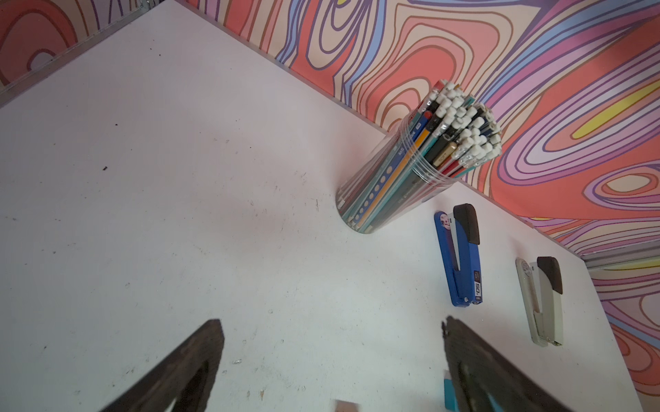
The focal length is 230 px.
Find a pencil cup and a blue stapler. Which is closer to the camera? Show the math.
Pencil cup: at (397, 181), depth ~ 24.1 cm
Blue stapler: at (457, 226), depth ~ 37.8 cm
Compare the depths: 24.1 < 37.8
Closer: pencil cup
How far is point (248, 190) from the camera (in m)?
0.277
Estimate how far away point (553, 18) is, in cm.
31.4
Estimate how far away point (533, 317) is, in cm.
41.8
